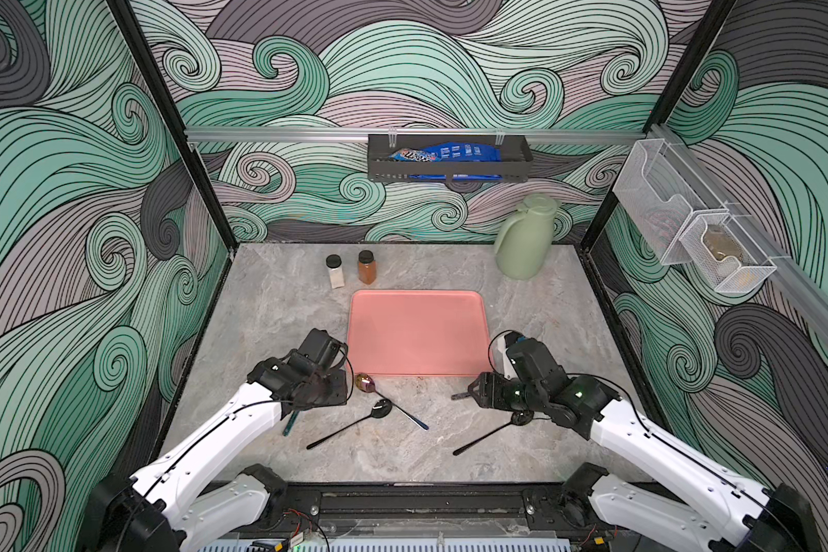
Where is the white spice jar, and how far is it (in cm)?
(333, 261), 105.9 cm
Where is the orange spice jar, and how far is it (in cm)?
(367, 264), 106.9 cm
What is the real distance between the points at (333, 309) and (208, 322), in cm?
35.4
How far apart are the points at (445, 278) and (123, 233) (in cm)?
81.2
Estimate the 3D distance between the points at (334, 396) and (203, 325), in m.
0.572
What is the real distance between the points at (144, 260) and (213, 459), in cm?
58.6
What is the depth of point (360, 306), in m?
1.070
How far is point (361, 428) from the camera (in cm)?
85.8
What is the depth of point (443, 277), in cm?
114.8
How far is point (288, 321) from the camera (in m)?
1.047
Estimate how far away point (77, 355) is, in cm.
66.5
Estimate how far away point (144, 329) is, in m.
0.843
